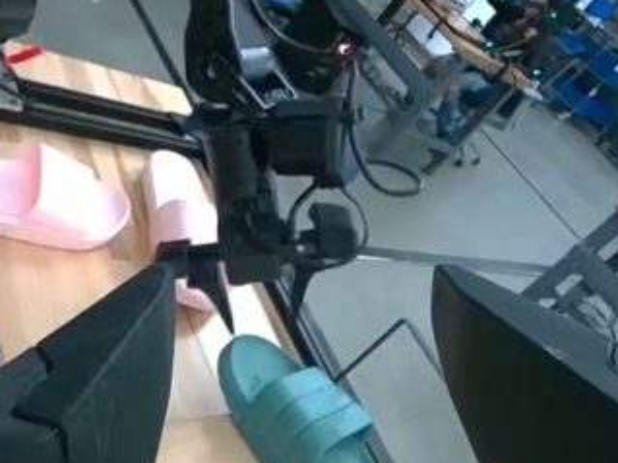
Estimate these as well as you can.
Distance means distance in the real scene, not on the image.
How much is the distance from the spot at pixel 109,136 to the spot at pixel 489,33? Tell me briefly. They're about 3.404 metres apart.
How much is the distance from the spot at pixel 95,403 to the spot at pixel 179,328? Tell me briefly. They're about 0.618 metres apart.
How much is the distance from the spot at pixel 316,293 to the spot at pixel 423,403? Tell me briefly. They're about 0.573 metres apart.
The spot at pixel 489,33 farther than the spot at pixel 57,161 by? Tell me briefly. The spot at pixel 489,33 is farther by 3.135 metres.
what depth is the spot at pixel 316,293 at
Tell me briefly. Somewhere near 2.524 metres.
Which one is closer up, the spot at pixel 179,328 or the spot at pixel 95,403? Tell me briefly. The spot at pixel 95,403 is closer.
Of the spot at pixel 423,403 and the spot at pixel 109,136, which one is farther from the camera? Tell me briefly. The spot at pixel 423,403 is farther.
